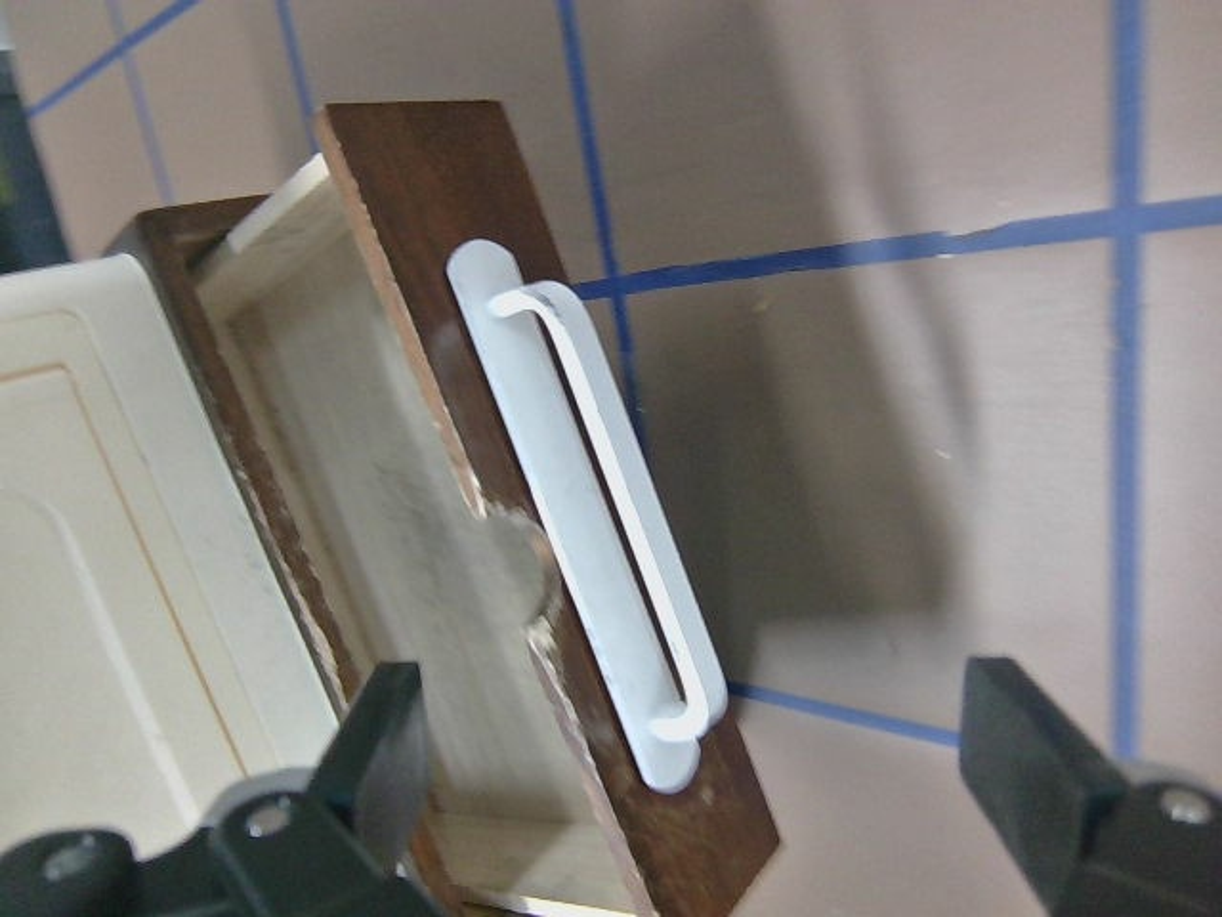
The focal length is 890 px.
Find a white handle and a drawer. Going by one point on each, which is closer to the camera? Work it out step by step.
White handle: at (663, 725), depth: about 29.6 cm
Drawer: at (312, 306), depth: about 37.3 cm
Comparison: 29.6 < 37.3
Closer: white handle
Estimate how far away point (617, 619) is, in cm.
29.4
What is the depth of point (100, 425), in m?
0.319
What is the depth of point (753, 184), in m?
0.398
